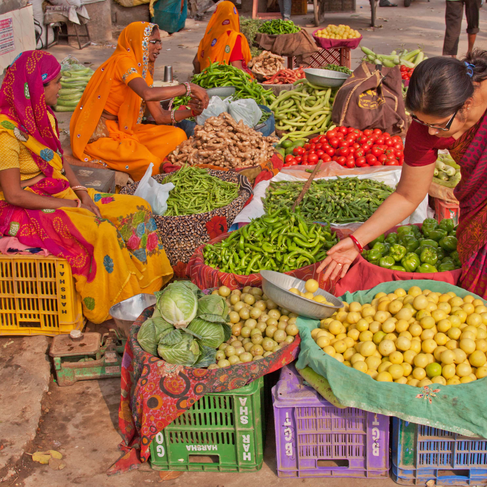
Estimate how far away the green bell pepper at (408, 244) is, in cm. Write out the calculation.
Endpoints: (403, 235), (415, 249)
Real size ≈ 11.9 cm
Size in the image = √((415 − 403)² + (249 − 235)²) = 18 px
Focal length ≈ 510 px
Distance from the camera = focal length × real size ÷ size in the image = 510 × 11.9 ÷ 18 = 337.2 cm
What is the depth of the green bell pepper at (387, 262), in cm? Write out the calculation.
Endpoints: (379, 262), (395, 262)
Real size ≈ 10.1 cm
Size in the image = 395 − 379 = 16 px
Distance from the camera = focal length × real size ÷ size in the image = 510 × 10.1 ÷ 16 = 321.9 cm
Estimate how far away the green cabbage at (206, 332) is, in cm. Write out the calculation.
Endpoints: (186, 328), (224, 338)
Real size ≈ 20.2 cm
Size in the image = √((224 − 186)² + (338 − 328)²) = 39 px
Distance from the camera = focal length × real size ÷ size in the image = 510 × 20.2 ÷ 39 = 264.2 cm
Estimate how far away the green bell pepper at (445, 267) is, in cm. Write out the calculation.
Endpoints: (437, 269), (454, 265)
Real size ≈ 10.6 cm
Size in the image = √((454 − 437)² + (269 − 265)²) = 17 px
Distance from the camera = focal length × real size ÷ size in the image = 510 × 10.6 ÷ 17 = 318.0 cm
